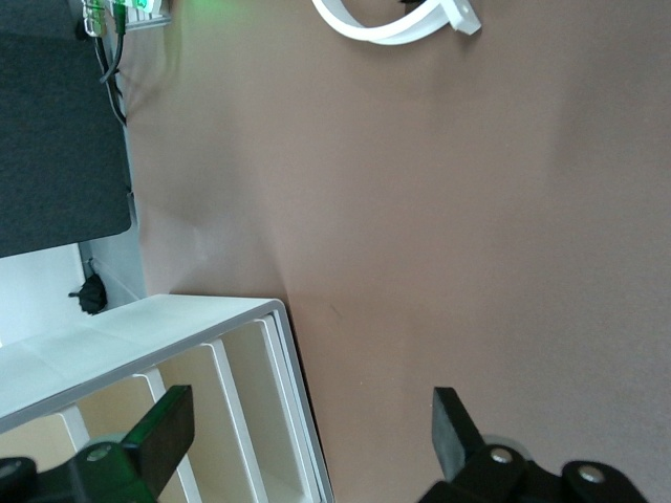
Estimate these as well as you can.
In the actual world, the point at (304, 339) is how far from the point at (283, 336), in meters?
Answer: approximately 0.024 m
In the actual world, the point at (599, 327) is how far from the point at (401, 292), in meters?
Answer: approximately 0.147 m
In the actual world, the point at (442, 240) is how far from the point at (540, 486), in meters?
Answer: approximately 0.216 m
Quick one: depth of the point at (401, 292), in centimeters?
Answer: approximately 34.5 cm
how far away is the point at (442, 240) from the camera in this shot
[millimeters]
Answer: approximately 303 mm
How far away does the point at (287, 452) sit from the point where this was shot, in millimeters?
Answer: approximately 503 mm
